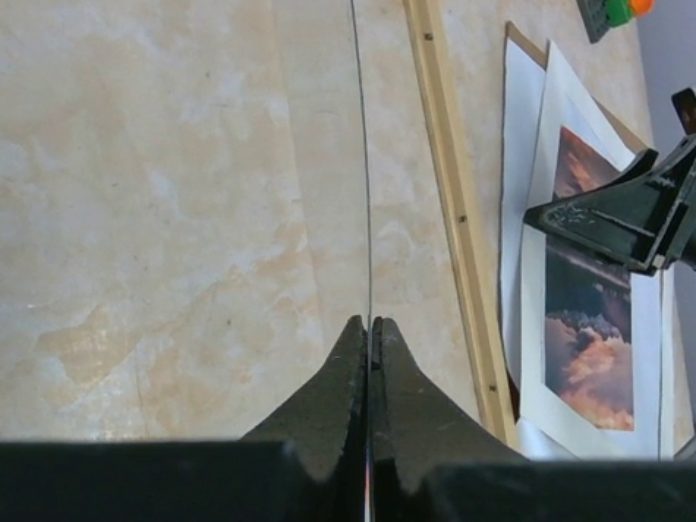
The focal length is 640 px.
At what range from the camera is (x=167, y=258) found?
29.3 centimetres

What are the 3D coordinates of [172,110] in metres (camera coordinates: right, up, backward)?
(-0.083, 0.071, -0.302)

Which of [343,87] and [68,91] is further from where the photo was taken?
[343,87]

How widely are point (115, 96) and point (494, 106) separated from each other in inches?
13.34

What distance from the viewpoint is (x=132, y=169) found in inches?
11.22

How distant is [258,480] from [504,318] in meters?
0.48

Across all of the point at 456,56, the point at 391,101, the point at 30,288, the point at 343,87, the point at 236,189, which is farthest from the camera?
the point at 456,56

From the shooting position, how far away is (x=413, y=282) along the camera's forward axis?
0.42 meters

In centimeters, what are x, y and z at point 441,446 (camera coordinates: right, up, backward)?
(1.2, -2.3, -7.7)

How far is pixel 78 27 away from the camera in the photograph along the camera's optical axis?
0.27 metres

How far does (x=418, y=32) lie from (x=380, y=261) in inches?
6.80

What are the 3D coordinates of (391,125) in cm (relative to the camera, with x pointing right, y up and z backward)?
(3.0, 9.1, -42.3)

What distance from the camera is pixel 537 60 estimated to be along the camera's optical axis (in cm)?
59.2

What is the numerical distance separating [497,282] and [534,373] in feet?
0.25

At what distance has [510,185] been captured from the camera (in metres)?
0.53

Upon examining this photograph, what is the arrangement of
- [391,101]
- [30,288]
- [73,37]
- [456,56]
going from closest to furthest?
[30,288] → [73,37] → [391,101] → [456,56]

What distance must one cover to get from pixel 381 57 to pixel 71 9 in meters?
0.21

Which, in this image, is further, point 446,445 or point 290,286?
point 290,286

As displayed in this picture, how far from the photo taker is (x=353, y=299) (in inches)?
14.72

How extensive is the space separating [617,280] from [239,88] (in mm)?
495

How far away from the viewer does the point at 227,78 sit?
328 millimetres

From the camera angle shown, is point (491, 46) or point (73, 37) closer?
point (73, 37)

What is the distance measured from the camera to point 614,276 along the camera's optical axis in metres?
0.67
